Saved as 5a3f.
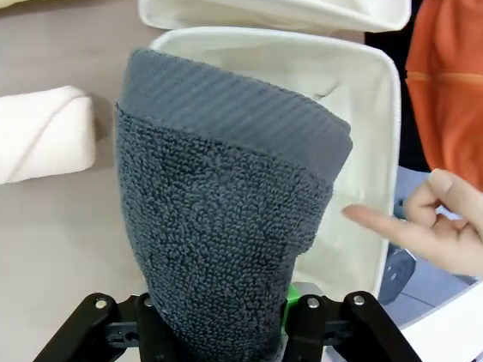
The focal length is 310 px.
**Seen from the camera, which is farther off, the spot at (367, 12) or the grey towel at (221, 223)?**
The spot at (367, 12).

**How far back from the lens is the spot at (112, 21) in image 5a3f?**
About 26.3 centimetres.

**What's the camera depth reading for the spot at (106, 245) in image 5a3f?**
About 30.7 centimetres.

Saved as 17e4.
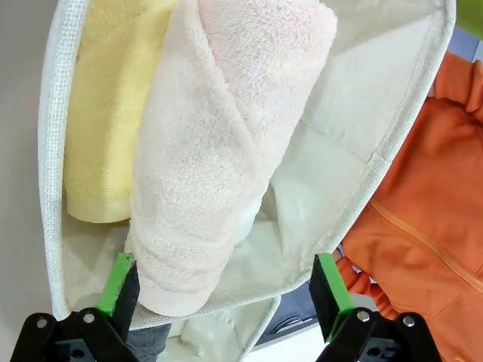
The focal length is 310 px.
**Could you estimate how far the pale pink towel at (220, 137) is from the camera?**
About 13.0 centimetres.

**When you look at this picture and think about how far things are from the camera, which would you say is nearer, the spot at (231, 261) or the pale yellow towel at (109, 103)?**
The pale yellow towel at (109, 103).

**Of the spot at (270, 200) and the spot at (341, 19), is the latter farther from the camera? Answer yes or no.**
No.

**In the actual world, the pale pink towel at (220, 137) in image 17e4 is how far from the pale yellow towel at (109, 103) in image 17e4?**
About 7.5 centimetres.

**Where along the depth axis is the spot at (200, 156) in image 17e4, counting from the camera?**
About 13.5 centimetres.

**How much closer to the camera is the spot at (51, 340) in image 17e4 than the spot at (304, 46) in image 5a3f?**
14.7 centimetres.

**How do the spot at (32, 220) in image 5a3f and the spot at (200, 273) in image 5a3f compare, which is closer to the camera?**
The spot at (200, 273) in image 5a3f.

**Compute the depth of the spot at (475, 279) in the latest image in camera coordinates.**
About 34.3 centimetres.

